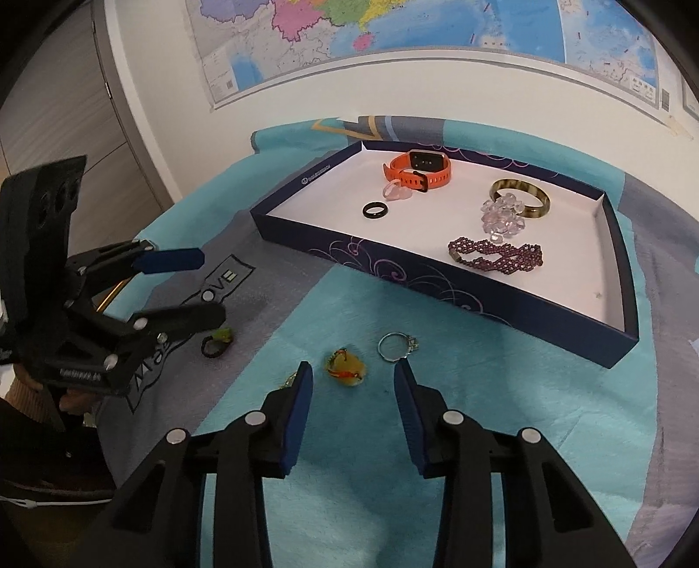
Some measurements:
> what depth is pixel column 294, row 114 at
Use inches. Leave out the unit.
16.8
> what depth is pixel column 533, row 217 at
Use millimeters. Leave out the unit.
188
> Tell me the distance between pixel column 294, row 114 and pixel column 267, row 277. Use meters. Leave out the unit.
0.420
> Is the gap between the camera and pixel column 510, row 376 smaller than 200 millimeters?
Yes
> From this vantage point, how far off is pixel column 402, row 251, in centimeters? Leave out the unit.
14.5
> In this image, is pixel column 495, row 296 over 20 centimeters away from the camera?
No
